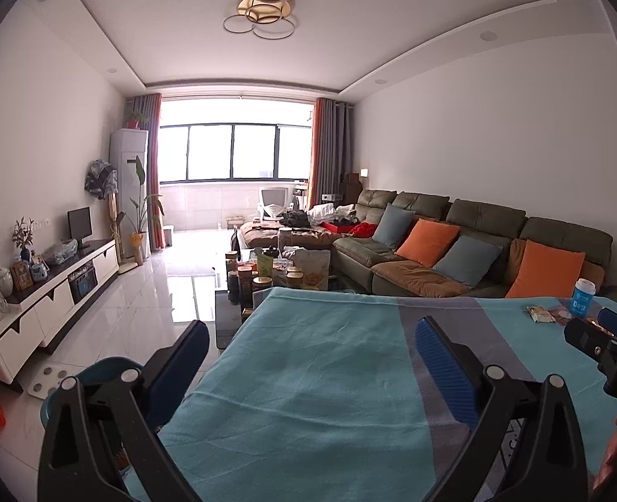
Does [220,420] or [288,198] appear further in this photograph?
[288,198]

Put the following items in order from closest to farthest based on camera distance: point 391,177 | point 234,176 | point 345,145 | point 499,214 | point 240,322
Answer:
point 240,322
point 499,214
point 391,177
point 345,145
point 234,176

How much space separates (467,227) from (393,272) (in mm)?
699

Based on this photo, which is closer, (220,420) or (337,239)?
(220,420)

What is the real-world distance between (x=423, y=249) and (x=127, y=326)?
2197mm

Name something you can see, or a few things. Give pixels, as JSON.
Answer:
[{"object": "TV cabinet", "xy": [53, 299]}, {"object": "cup", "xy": [584, 297]}]

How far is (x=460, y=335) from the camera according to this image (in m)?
0.306

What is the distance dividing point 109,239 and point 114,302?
0.906 m

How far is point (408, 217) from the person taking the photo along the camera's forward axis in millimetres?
2066

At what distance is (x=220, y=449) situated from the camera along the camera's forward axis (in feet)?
0.469

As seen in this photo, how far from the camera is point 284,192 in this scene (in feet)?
12.301

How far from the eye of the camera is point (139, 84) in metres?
2.174

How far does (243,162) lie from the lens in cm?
434.2

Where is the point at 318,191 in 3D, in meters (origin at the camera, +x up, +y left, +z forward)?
(0.865, -0.146, 3.642)

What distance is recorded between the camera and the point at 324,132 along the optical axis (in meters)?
3.467

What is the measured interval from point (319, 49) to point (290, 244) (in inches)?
79.11

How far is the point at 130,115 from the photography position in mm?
2423

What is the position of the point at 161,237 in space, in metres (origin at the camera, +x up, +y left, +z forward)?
(0.178, 2.043, 3.124)
